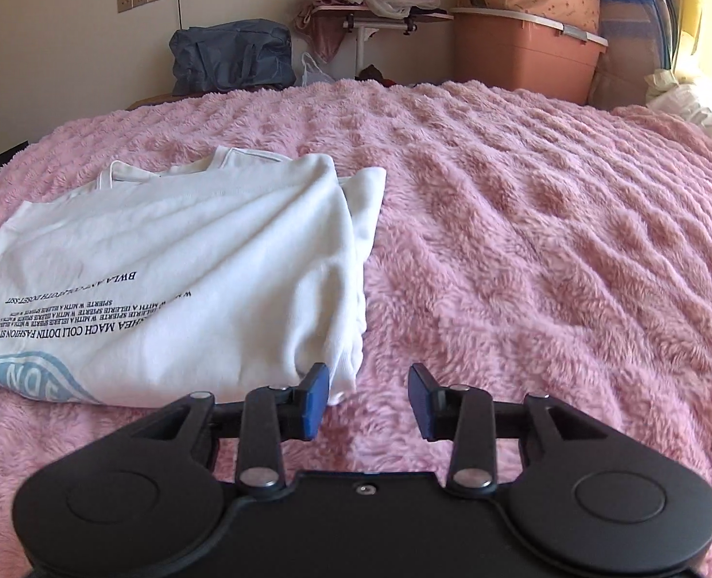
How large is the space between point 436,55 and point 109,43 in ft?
5.157

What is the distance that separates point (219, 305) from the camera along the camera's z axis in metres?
0.211

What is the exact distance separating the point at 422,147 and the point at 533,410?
0.373 m

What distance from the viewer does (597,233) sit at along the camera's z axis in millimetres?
301

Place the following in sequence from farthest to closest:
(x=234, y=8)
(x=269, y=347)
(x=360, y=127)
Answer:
(x=234, y=8), (x=360, y=127), (x=269, y=347)

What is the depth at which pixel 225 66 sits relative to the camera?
1.157 m

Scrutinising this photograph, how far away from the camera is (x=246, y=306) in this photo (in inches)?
8.45

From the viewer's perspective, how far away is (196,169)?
0.391m

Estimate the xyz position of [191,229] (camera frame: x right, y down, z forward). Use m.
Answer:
(-0.137, -0.049, 0.277)

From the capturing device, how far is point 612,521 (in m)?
0.037

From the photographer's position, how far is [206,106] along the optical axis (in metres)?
0.676

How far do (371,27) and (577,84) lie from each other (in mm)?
805

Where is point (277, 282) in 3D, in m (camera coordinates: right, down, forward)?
(-0.051, -0.004, 0.231)

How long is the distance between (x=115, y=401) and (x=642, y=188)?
0.601 meters

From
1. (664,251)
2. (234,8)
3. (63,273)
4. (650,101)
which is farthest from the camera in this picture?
(234,8)

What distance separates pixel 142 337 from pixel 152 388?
3.3 cm

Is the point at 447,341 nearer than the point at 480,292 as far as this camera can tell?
Yes

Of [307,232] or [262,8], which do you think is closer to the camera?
[307,232]

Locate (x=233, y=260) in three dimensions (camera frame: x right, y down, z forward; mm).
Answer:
(-84, -20, 238)

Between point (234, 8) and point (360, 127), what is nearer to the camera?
point (360, 127)

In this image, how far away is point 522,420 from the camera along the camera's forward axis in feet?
0.266

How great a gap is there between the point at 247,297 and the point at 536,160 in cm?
38.1

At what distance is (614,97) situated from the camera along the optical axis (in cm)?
91.2
